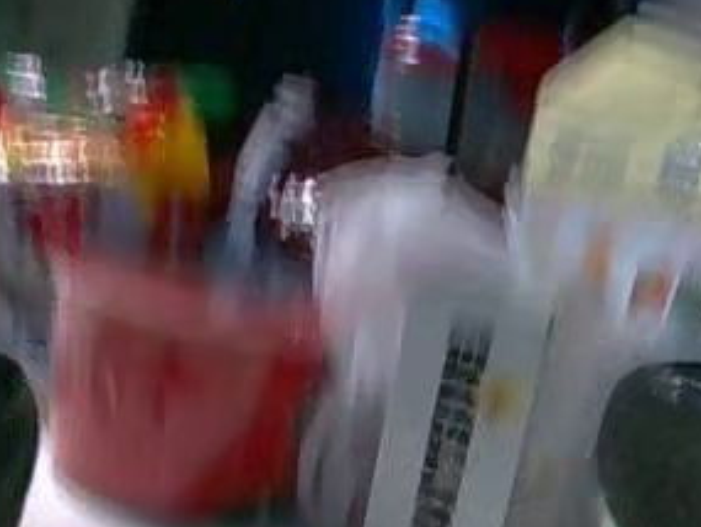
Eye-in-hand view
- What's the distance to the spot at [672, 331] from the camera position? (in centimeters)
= 36.2
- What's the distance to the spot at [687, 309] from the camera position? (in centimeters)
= 36.0
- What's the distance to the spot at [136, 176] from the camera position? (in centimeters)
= 45.0
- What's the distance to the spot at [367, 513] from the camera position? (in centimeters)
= 34.7
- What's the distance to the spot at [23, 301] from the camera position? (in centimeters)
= 45.1
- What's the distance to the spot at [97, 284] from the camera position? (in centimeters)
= 36.9
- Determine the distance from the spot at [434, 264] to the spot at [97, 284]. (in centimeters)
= 12.9
